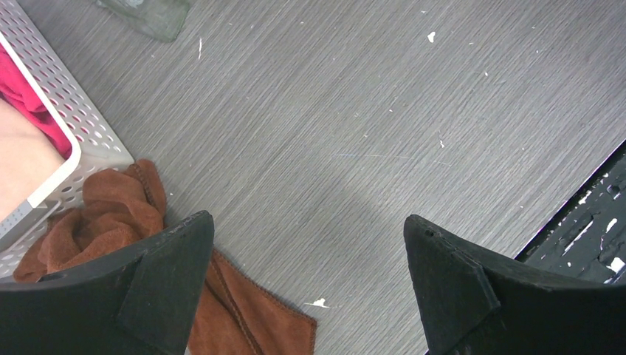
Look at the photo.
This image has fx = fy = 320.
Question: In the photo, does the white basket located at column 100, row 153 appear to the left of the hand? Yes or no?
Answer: Yes

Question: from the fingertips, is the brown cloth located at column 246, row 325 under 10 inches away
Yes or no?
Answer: Yes

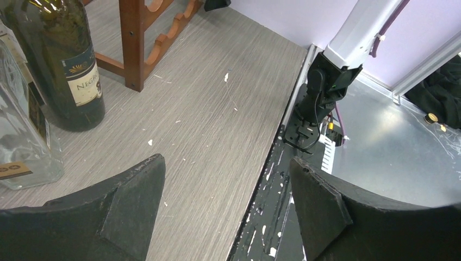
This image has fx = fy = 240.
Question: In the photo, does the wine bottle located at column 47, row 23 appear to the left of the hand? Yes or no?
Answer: Yes

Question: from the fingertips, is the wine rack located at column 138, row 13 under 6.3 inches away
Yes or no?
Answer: No

